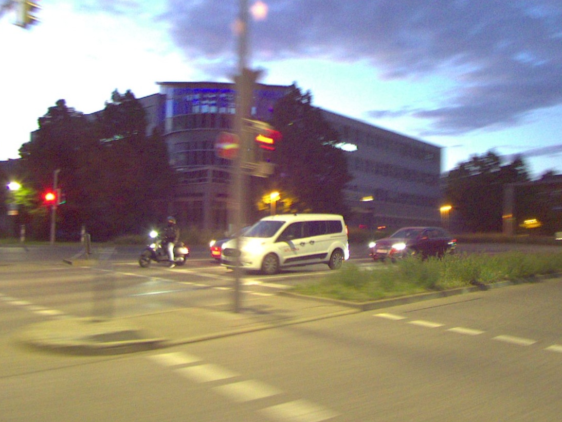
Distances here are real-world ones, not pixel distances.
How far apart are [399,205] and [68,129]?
41108 mm

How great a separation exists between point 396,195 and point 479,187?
43.9 feet

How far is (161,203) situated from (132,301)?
133ft

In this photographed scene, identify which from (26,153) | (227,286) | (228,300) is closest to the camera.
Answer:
(228,300)

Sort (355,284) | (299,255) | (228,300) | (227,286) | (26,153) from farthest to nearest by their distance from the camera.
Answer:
(26,153), (299,255), (227,286), (355,284), (228,300)

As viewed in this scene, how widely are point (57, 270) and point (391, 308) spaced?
1037 centimetres

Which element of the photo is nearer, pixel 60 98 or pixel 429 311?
pixel 429 311

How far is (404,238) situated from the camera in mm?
20877

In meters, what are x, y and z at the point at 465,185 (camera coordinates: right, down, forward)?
(28.52, -3.81, 79.28)

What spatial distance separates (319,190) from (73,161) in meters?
20.6

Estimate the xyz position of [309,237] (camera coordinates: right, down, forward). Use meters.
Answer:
(0.93, 0.83, 16.48)

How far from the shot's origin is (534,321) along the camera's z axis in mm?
8277

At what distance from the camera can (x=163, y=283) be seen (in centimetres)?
1227

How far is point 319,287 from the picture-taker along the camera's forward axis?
1030 cm

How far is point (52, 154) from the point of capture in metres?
40.6

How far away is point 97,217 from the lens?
49.6 meters

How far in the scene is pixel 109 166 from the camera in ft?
129

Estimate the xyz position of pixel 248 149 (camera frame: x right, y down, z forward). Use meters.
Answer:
(-0.57, -1.02, 8.74)

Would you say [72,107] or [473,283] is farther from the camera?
[72,107]

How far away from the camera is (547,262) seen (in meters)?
15.7

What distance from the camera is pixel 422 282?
11222 mm

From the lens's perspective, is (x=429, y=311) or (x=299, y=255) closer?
(x=429, y=311)

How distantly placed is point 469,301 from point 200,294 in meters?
5.54
